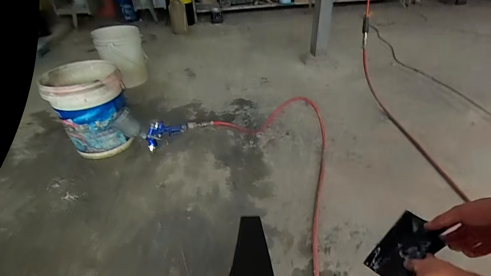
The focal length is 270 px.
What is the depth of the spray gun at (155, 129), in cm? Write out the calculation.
Edges: (119, 113), (184, 131)
Physical size ≈ 30.6 cm
Size in the image = √((184 − 119)² + (131 − 113)²) = 67 px
Depth = focal length × physical size / size in the image = 270 × 30.6 / 67 = 123.3 cm
